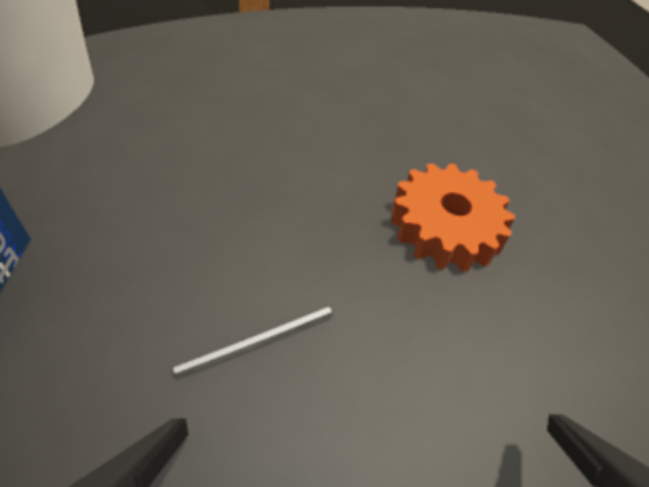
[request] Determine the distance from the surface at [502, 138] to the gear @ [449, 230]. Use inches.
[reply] 3.2
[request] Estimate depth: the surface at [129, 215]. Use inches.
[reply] 6.1
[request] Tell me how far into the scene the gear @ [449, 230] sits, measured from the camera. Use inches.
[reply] 5.6
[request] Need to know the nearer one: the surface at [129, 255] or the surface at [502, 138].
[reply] surface at [129, 255]
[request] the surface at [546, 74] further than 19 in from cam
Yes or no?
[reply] No
